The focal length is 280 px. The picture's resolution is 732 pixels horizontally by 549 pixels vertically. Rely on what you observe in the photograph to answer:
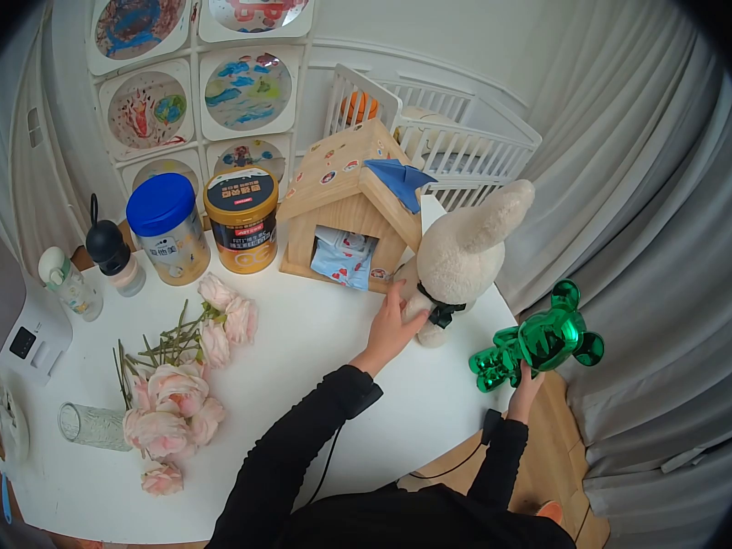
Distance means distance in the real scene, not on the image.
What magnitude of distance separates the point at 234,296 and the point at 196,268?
0.119 metres

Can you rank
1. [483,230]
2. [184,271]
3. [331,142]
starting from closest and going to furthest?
[483,230], [184,271], [331,142]

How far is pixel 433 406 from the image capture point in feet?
1.521

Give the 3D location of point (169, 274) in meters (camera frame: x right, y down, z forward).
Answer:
(-0.368, -0.006, 0.431)

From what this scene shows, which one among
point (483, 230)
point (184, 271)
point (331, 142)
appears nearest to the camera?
point (483, 230)

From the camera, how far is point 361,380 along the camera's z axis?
38.6 centimetres

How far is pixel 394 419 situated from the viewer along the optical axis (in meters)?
0.431

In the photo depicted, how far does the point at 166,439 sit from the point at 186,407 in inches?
2.36

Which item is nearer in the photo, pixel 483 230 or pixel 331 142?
pixel 483 230

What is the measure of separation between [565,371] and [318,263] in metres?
1.990

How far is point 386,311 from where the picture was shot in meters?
0.443

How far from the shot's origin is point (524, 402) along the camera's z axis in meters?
0.406

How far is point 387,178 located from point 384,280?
0.713 feet

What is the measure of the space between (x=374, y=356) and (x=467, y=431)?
25.5cm

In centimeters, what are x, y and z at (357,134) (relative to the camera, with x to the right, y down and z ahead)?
(-1.4, -25.2, 45.9)

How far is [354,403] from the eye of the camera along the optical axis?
0.374 metres

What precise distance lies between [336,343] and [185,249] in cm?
31.5

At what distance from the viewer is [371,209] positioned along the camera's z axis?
0.406 metres

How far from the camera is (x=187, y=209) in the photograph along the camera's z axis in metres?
0.370

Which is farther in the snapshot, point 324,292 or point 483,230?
point 324,292

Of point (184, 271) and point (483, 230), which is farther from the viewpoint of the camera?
point (184, 271)

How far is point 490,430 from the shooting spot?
0.432 metres

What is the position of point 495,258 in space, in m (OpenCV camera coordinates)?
(0.185, -0.025, 0.371)
